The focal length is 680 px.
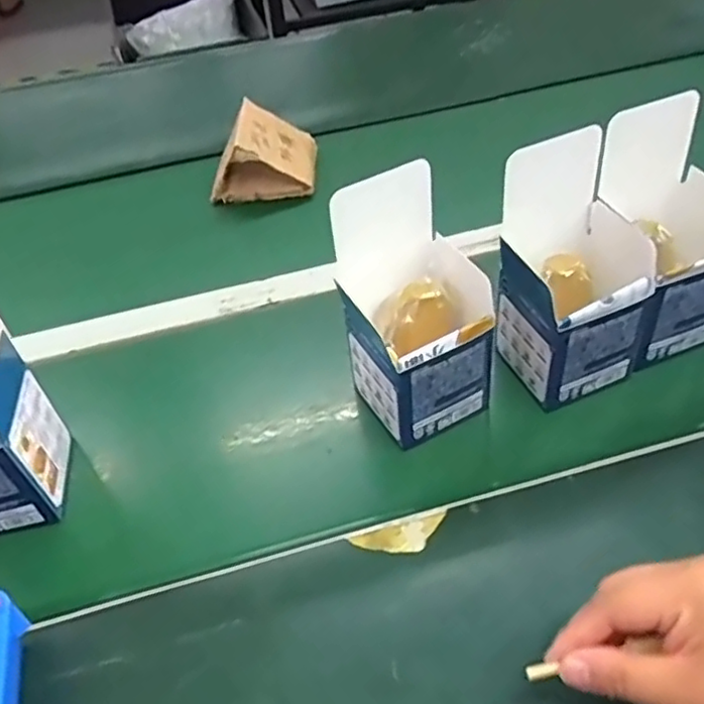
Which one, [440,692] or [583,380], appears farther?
[583,380]

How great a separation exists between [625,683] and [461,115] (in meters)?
0.76

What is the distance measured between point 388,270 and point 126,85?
0.75 meters

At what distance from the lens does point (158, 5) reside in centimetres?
237.0

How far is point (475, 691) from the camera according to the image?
1.293 ft

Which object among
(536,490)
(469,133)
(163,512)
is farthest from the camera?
(163,512)

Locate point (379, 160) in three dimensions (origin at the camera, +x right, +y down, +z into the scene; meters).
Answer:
(0.038, -0.257, 0.911)

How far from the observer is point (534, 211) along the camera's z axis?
0.49 m

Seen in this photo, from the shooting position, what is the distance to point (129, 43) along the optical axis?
2.40 m

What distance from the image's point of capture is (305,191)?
757 millimetres

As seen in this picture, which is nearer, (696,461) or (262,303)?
(696,461)

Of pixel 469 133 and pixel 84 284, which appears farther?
pixel 469 133

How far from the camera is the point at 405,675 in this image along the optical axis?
0.41 metres

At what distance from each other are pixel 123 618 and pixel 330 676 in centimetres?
14.2

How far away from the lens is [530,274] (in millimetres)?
458

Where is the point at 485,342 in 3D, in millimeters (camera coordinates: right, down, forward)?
(95, -7, 480)

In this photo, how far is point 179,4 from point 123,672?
2.41 m

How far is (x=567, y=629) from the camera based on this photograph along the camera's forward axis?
0.35 m

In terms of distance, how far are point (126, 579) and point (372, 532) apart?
0.28 metres

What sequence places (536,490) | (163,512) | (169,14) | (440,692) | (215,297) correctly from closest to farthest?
1. (440,692)
2. (536,490)
3. (215,297)
4. (163,512)
5. (169,14)

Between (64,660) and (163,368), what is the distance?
1.02m

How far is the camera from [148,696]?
1.356 ft

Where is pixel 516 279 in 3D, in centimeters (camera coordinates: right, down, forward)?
(11.8, -5.2, 48.3)
